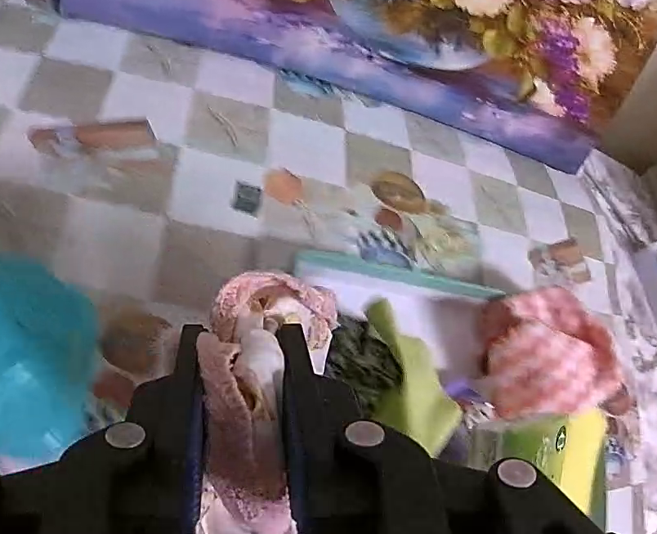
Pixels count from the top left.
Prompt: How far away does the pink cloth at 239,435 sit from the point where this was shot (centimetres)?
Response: around 10 centimetres

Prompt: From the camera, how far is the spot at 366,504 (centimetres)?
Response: around 7 centimetres

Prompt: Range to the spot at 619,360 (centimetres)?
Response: around 33 centimetres

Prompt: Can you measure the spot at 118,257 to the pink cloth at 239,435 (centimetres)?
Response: around 24 centimetres

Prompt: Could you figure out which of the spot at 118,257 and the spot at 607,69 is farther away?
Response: the spot at 607,69

